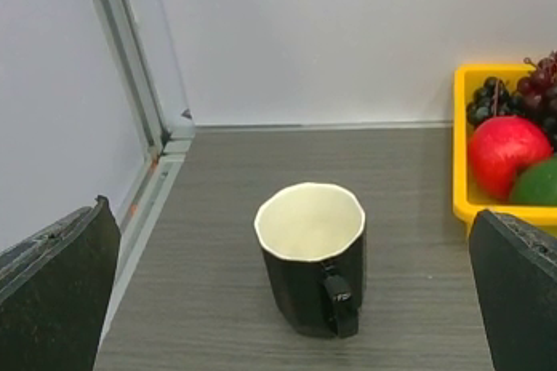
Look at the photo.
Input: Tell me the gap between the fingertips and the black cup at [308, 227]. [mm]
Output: ~363 mm
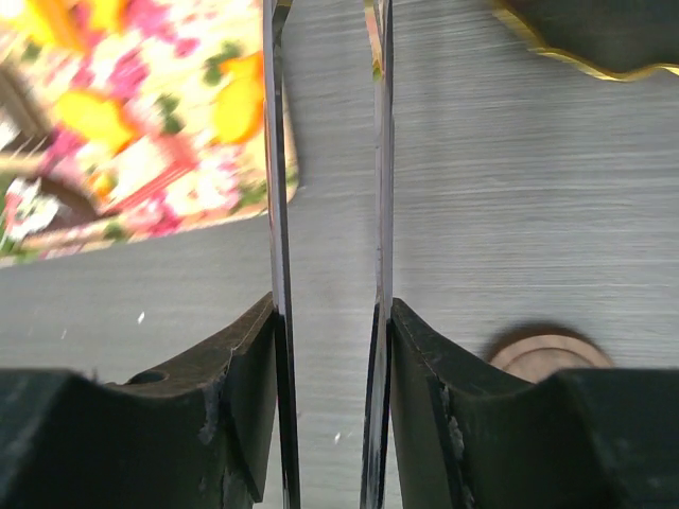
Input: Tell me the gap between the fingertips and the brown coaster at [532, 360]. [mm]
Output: ~183 mm
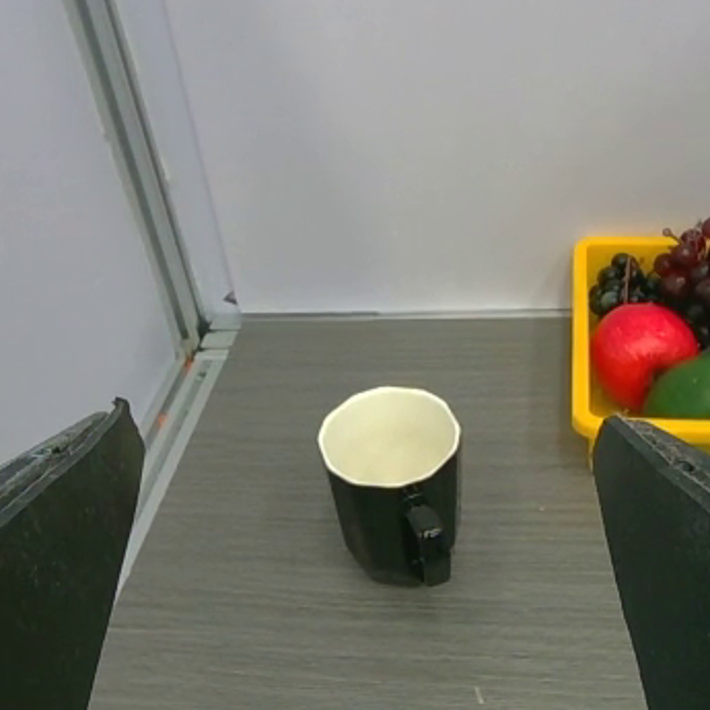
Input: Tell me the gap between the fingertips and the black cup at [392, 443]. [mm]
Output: ~366 mm
